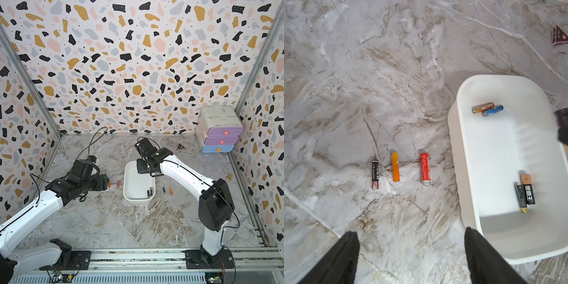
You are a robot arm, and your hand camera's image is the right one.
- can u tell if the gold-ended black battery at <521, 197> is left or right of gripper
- right
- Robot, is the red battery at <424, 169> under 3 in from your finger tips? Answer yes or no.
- no
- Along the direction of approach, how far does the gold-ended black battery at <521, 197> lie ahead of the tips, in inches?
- 5.8 in
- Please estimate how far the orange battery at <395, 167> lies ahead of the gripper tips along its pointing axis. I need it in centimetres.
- 14.4 cm
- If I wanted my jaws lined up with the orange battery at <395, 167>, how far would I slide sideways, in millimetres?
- left: 26 mm
